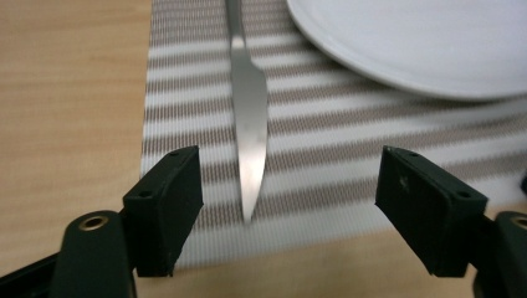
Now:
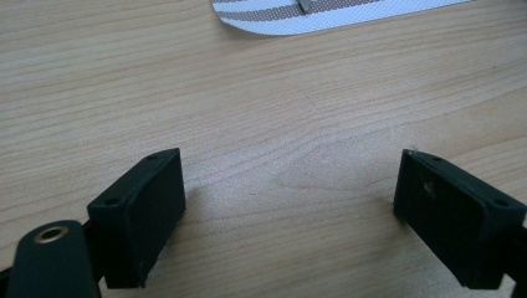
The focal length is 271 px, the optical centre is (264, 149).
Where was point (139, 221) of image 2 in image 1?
on the gripper
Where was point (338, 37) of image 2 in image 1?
[281, 267]
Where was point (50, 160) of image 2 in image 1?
out of view
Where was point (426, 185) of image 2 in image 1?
on the gripper
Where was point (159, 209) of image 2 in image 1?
on the gripper
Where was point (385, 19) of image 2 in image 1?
[349, 236]
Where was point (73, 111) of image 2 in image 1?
out of view
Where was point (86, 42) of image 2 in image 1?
out of view
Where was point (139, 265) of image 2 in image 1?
on the gripper
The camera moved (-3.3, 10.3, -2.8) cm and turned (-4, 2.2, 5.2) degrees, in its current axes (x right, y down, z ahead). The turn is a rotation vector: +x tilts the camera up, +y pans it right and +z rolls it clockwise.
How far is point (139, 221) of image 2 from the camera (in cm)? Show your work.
In image 1: it moves with the camera, so can't triangulate
Depth ≈ 6.3 cm
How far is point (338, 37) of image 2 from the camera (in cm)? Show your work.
In image 1: (281, 267)
Lens distortion: small
With the camera's turn undone = (281, 267) rotated by (4, -2.2, -5.2) degrees = (280, 243)
Shift in y = 243 − 37 = 206 px
Pixels from centre = 243 − 149 = 94 px
Depth = (focal length × move down − pixels from centre × move ahead) ÷ shift = (271 × 10.3 − 94 × (-2.8)) ÷ 206 = (2791.3 − (-263.2)) ÷ 206 = 3054.5 ÷ 206 = 14.8 cm
